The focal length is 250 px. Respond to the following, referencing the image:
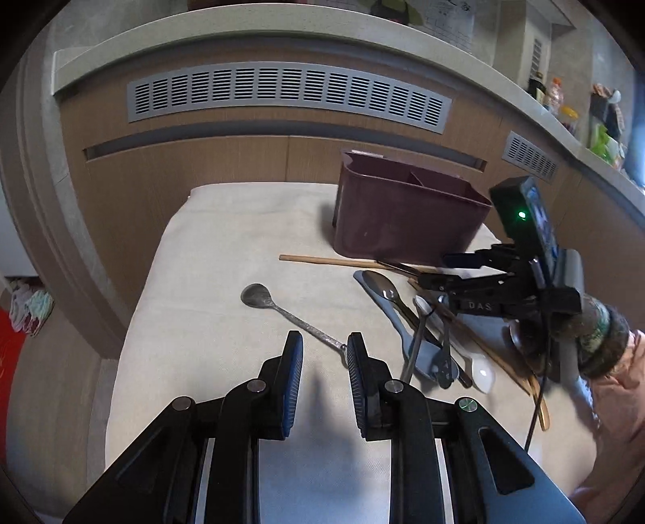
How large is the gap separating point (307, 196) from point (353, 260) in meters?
0.162

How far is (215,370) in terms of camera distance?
0.172m

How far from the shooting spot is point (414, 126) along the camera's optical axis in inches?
14.97

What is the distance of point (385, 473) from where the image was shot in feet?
0.422

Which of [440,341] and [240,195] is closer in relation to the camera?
[440,341]

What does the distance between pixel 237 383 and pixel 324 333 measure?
0.086 metres

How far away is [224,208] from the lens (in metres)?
0.337

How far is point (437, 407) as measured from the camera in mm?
69

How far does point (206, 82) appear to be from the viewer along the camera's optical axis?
0.274 m

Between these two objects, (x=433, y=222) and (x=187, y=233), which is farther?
(x=187, y=233)

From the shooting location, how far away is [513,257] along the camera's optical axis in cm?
19.9

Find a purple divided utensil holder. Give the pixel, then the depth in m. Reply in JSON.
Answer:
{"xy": [407, 218], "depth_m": 0.252}

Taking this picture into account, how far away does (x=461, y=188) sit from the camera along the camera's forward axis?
0.295m

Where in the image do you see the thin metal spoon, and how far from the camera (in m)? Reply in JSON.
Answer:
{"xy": [290, 315], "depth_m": 0.221}

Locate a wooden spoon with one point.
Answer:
[536, 387]

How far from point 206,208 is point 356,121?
287 mm

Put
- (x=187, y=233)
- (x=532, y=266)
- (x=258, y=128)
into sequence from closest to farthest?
(x=532, y=266)
(x=187, y=233)
(x=258, y=128)

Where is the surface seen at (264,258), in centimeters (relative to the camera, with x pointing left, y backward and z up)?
(6.5, -27.1, 1.5)

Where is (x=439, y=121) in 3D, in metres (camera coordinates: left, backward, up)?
(-0.223, -0.373, 0.289)

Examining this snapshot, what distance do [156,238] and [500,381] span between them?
2.102ft
